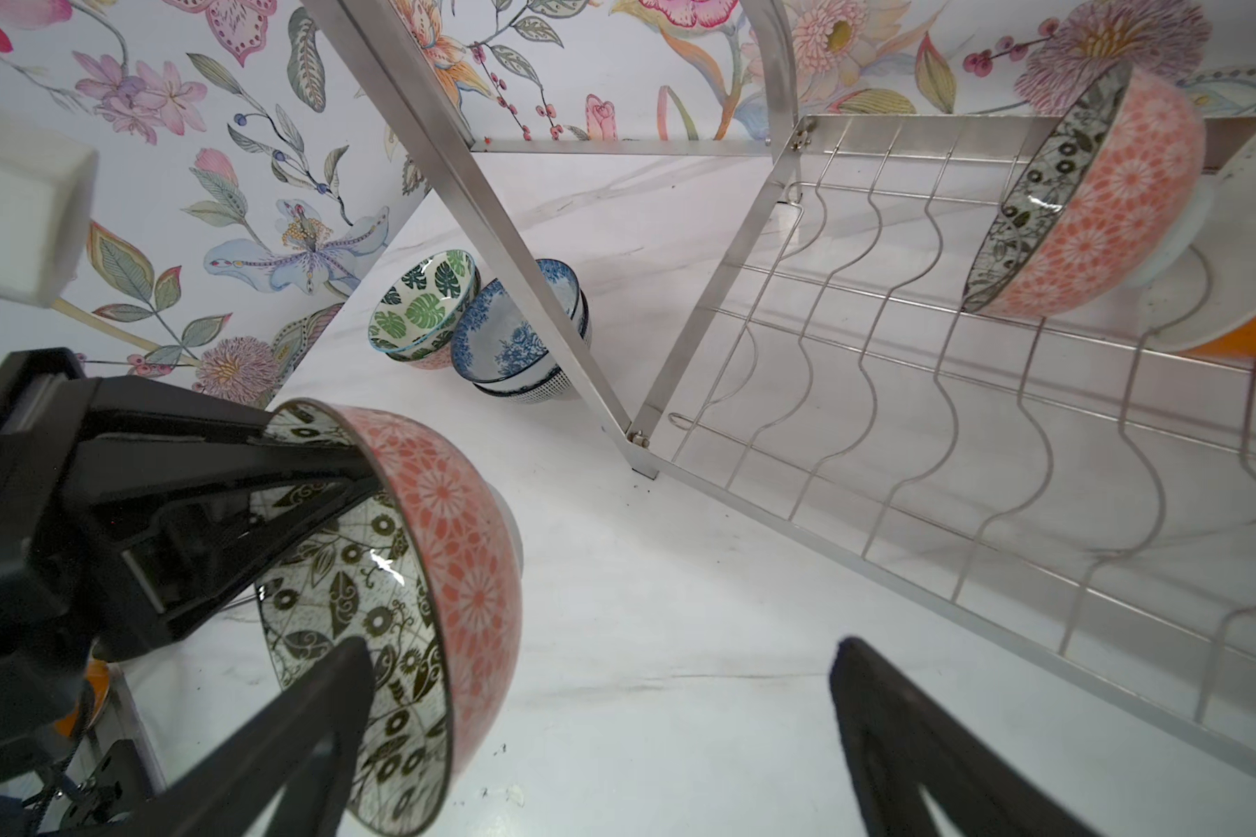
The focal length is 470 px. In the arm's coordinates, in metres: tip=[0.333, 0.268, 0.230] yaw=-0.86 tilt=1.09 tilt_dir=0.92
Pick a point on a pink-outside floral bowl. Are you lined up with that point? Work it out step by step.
Pink-outside floral bowl: at (430, 552)
Going straight down, the gripper lands at: (744, 712)
Error right in the picture ≈ -0.038 m
Error up in the picture ≈ 0.022 m
Picture right, in the arm's axes = (cos(yaw), sin(yaw)) = (cos(-0.86), sin(-0.86)) = (0.652, -0.758)
Picture up, in the arm's axes = (-sin(yaw), cos(yaw)) = (0.758, 0.652)
Move = error right × picture right + error up × picture up = -0.038 × (0.652, -0.758) + 0.022 × (0.758, 0.652) = (-0.008, 0.043) m
Target = tip + move = (0.333, 0.268) + (-0.008, 0.043) = (0.325, 0.311) m
Distance to move = √((-0.008)² + 0.043²) = 0.044 m
Lined up (within 0.02 m)? 0.044 ≥ 0.02, so no
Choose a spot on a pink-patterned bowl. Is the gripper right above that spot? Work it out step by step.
Pink-patterned bowl: at (1092, 205)
Going straight down, the gripper lands at: (744, 712)
Error right in the picture ≈ 0.188 m
Error up in the picture ≈ 0.168 m
Picture right, in the arm's axes = (cos(yaw), sin(yaw)) = (cos(-0.86), sin(-0.86)) = (0.652, -0.758)
Picture up, in the arm's axes = (-sin(yaw), cos(yaw)) = (0.758, 0.652)
Move = error right × picture right + error up × picture up = 0.188 × (0.652, -0.758) + 0.168 × (0.758, 0.652) = (0.250, -0.033) m
Target = tip + move = (0.333, 0.268) + (0.250, -0.033) = (0.583, 0.235) m
Distance to move = √(0.250² + (-0.033)²) = 0.252 m
Lined up (within 0.02 m)? 0.252 ≥ 0.02, so no
